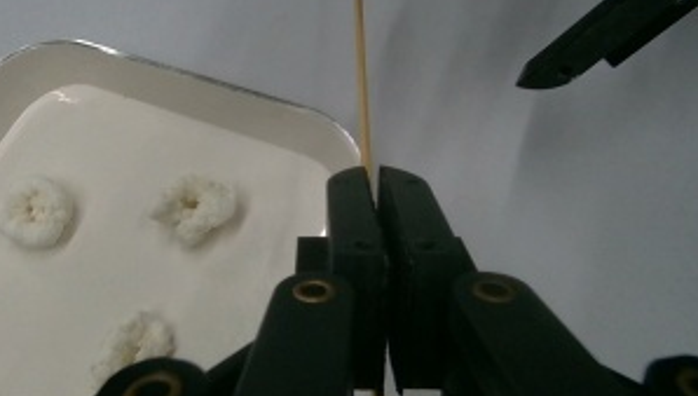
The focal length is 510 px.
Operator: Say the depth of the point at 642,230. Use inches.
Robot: 6.0 in, roughly.
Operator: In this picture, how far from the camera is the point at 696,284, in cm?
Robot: Somewhere near 14.6 cm.
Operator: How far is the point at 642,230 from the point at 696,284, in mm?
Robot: approx 19 mm
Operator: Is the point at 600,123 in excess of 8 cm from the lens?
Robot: Yes.
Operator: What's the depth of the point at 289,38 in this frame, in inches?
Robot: Depth: 7.6 in.
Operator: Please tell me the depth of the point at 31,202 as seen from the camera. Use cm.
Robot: That's 16.0 cm.
